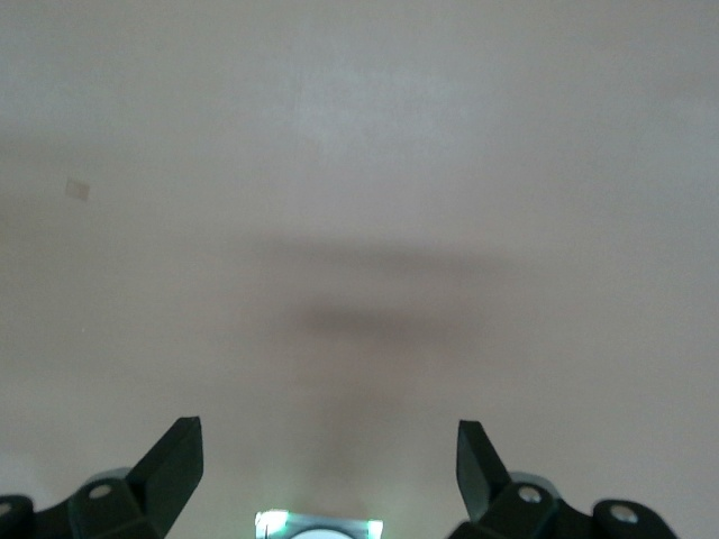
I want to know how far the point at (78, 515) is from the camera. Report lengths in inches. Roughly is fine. About 4 inches
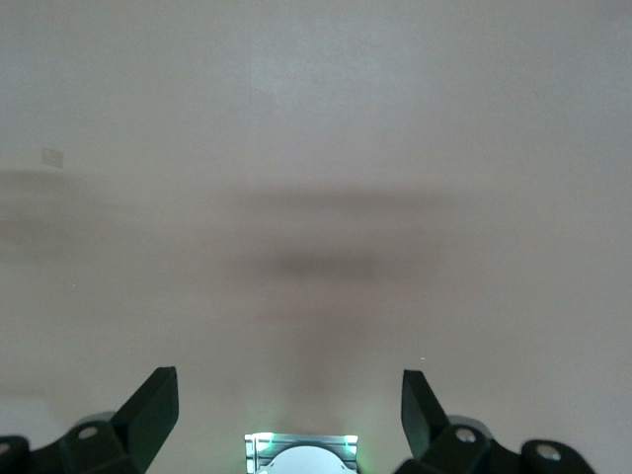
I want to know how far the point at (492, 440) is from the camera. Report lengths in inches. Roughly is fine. About 4 inches
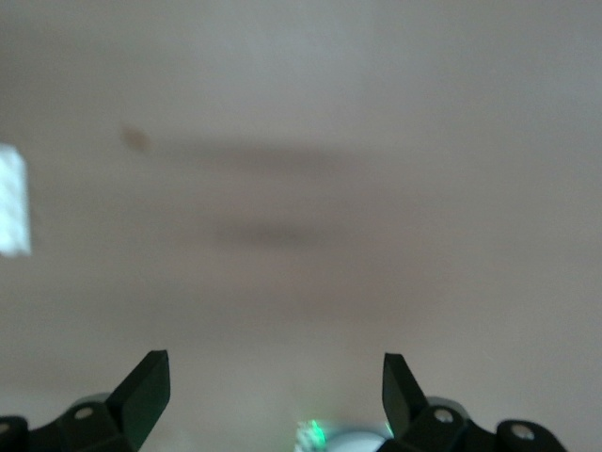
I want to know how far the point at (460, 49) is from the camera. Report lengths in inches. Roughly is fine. About 17 inches
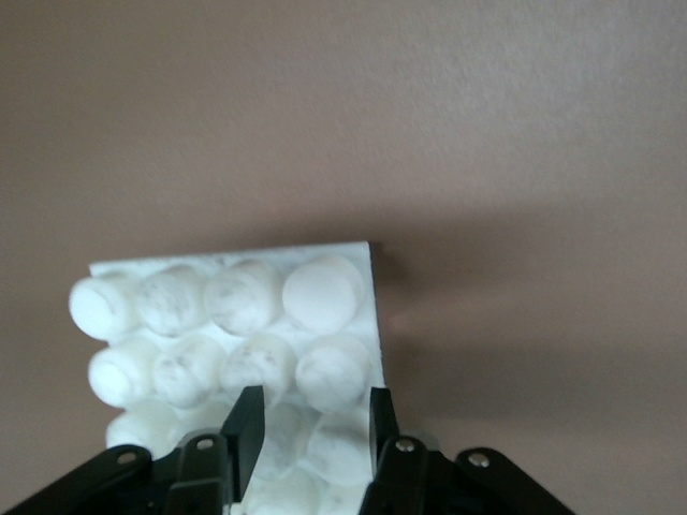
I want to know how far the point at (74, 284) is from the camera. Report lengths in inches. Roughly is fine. About 8 inches
